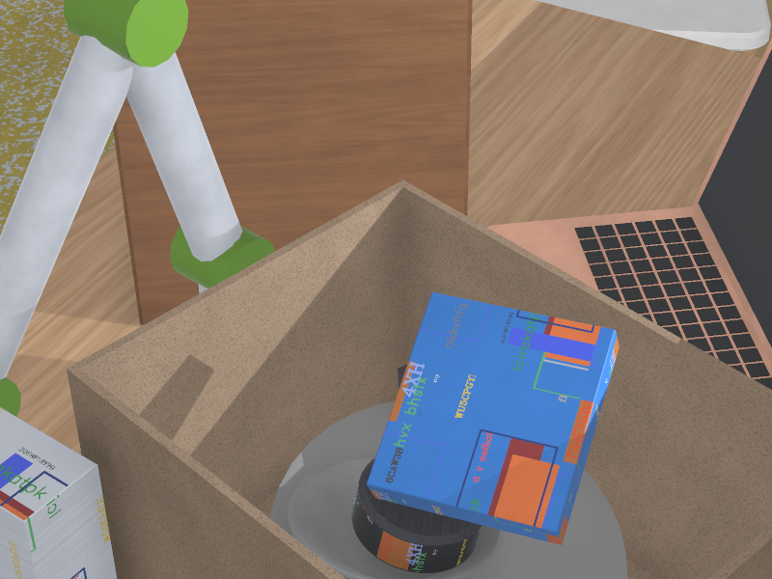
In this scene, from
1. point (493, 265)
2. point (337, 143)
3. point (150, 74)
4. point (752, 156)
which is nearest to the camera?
point (150, 74)

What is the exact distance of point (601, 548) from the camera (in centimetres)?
110.5

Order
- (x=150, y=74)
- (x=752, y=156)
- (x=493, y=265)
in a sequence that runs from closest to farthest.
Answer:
(x=150, y=74) → (x=493, y=265) → (x=752, y=156)

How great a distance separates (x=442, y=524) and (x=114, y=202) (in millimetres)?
652

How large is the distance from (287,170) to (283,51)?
11.0cm

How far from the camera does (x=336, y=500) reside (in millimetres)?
1095

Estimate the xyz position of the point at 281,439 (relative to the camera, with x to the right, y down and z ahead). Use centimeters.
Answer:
(-7.9, 11.3, 122.0)

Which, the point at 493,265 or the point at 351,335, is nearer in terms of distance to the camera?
the point at 493,265

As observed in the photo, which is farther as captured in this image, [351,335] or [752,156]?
[752,156]

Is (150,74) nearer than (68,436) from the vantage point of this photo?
Yes

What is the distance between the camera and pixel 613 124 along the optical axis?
5.440 ft

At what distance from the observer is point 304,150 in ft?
4.299

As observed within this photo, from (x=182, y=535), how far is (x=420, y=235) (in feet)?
1.009

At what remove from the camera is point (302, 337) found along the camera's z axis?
3.879ft

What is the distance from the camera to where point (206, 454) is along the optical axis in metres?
1.163

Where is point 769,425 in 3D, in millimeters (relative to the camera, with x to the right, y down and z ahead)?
(240, 85, 1014)

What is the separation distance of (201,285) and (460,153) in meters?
0.242

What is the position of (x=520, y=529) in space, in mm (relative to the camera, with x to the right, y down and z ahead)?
(82, 146, 992)

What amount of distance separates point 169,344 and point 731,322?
0.534 meters

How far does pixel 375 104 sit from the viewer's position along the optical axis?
128.9cm

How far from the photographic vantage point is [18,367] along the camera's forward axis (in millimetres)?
1371

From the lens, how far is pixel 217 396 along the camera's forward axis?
3.749 feet

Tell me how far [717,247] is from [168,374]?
0.586 metres
